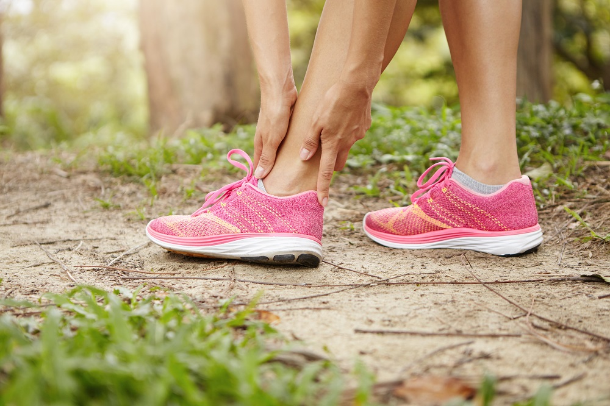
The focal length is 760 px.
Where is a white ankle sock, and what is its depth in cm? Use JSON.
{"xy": [474, 184], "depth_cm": 118.0}
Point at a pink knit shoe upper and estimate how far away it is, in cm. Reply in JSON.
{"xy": [247, 211], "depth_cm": 111.1}
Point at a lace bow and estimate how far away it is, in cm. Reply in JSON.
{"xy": [230, 186], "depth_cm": 115.9}
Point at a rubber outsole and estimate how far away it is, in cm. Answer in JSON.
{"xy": [255, 250], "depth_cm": 108.4}
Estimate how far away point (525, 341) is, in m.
0.861
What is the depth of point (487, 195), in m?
1.165
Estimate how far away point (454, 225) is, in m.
1.190
